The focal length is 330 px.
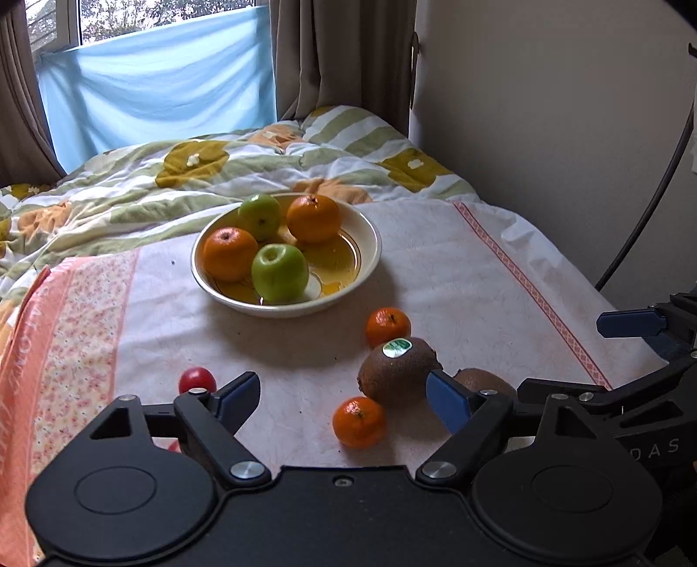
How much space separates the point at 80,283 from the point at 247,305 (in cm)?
27.2

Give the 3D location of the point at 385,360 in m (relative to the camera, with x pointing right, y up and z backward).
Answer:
(0.030, -0.041, -0.229)

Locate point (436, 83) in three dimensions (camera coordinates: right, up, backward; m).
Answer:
(0.379, 0.898, -1.073)

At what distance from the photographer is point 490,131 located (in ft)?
2.978

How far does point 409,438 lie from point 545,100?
949 millimetres

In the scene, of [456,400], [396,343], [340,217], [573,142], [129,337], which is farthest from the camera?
[573,142]

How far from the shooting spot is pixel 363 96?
122.6cm

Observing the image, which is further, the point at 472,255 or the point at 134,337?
the point at 472,255

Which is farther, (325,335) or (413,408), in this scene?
(325,335)

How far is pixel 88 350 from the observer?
0.842 feet

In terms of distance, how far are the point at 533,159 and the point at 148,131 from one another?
61.98 inches

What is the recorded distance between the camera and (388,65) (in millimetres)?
1148

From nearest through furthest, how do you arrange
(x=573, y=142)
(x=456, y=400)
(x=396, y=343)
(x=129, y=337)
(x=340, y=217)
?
(x=456, y=400) → (x=396, y=343) → (x=129, y=337) → (x=340, y=217) → (x=573, y=142)

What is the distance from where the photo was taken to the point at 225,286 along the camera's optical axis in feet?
1.028

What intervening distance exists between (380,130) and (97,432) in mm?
1167

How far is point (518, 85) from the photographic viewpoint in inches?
28.15

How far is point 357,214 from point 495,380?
0.778 feet

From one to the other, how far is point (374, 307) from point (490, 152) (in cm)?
94.3

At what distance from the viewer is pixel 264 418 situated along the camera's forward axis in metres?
0.232

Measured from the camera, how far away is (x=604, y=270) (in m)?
0.639

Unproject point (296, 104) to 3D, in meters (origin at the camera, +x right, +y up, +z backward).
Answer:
(-0.194, 0.824, -1.159)

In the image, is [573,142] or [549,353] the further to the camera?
[573,142]

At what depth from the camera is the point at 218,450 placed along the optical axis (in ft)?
0.222
